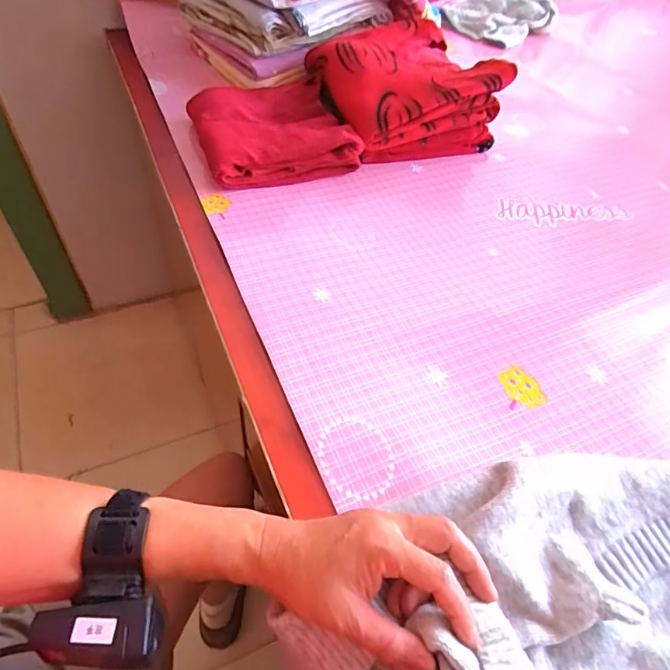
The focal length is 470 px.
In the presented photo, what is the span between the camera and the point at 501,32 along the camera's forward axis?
40.76 inches

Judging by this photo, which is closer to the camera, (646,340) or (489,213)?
(646,340)

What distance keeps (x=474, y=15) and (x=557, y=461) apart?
106.7 cm

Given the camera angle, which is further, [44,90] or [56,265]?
[56,265]

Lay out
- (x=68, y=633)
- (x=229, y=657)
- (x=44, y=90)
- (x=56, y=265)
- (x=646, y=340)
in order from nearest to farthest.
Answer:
(x=68, y=633), (x=646, y=340), (x=229, y=657), (x=44, y=90), (x=56, y=265)

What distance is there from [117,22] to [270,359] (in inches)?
35.33

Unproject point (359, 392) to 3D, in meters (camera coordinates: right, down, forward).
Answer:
(0.022, 0.053, 0.442)

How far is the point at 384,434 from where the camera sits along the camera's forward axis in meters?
0.414

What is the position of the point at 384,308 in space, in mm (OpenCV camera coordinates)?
(53, -28, 510)

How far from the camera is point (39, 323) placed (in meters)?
1.429

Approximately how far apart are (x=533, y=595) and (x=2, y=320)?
1.608 meters

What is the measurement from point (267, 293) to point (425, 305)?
0.172 meters

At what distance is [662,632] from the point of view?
336mm

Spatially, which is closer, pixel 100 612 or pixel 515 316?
pixel 100 612

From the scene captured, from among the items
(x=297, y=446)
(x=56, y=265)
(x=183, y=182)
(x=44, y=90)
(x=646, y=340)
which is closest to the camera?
(x=297, y=446)

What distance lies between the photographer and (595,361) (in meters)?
0.490

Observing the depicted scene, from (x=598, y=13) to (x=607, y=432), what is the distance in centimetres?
135.0

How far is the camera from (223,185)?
24.11 inches

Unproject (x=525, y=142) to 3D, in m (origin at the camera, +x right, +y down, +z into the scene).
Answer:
(0.297, -0.300, 0.740)

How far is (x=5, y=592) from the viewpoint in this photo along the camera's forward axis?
0.288 meters

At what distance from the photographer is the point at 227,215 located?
58.8cm

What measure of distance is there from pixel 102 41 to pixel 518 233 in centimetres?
97.4

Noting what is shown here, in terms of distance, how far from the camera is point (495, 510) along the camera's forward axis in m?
0.337
